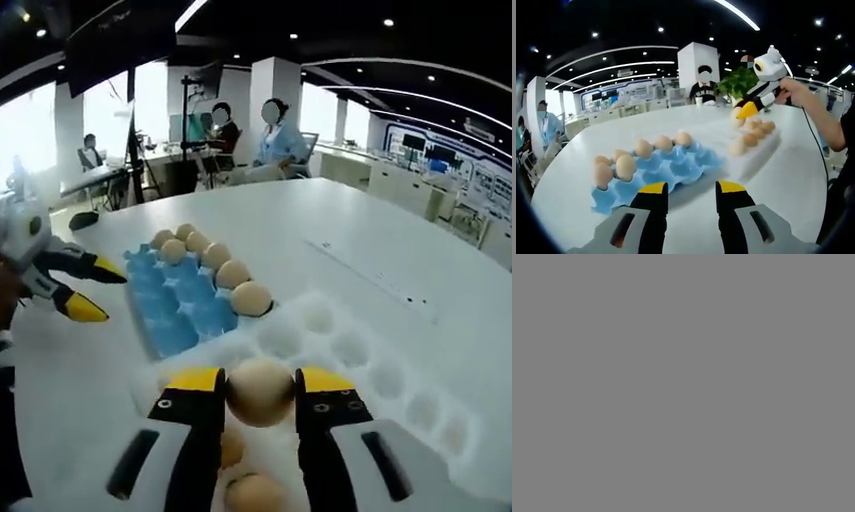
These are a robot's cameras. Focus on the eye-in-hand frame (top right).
Prompt: The white tray near x=755, y=156 is how far from the camera?
Response: Roughly 19.0cm.

Prompt: depth of the potted plant near x=741, y=82
Response: Roughly 63.8cm.

Prompt: Has the blue egg tray near x=659, y=169 got more than 30cm of space between it and the camera?
Response: No.

Prompt: Find the distance between the spot at x=670, y=95 and the camera.
Response: Roughly 290.9cm.

Prompt: how far between the potted plant near x=741, y=82 and the blue egg tray near x=659, y=169
Response: Roughly 71.5cm.

Prompt: Tell me if the spot at x=615, y=146 is nearer to the camera than 20cm.
Response: No.

Prompt: Quick sanity check: the spot at x=632, y=69 more than 820cm out from the camera?
Response: No.

